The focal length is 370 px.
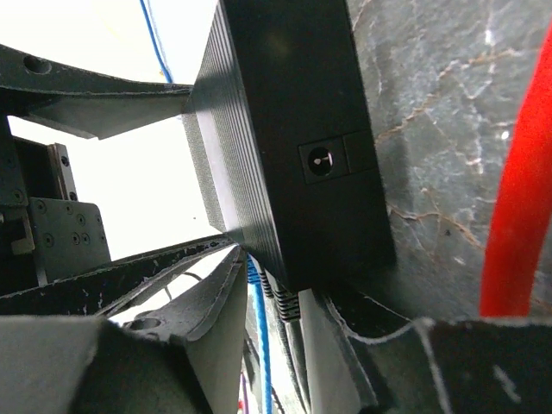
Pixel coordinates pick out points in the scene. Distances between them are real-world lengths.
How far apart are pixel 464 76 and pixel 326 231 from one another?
0.044 metres

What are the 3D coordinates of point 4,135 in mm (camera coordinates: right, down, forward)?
(-112, -29, 153)

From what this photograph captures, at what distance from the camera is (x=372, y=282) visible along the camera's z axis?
4.11 inches

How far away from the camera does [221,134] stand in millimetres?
117

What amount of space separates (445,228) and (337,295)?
3.2cm

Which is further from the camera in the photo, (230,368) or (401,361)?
(230,368)

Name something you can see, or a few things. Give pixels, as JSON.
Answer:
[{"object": "thick red cable", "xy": [550, 155]}, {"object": "thin blue cable", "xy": [264, 340]}]

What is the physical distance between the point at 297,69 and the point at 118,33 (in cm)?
65.2

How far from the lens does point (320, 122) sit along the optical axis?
0.084 meters

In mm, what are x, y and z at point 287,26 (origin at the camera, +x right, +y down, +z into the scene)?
(3, -39, 80)

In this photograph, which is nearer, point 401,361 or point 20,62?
point 401,361

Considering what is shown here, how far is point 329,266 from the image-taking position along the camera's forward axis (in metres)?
0.090

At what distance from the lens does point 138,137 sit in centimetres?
68.3

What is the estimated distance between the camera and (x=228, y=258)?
125mm

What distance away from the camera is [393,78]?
74 millimetres

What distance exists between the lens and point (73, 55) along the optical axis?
24.02 inches

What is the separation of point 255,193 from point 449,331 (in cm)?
6.6

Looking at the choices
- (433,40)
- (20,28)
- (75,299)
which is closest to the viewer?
(433,40)
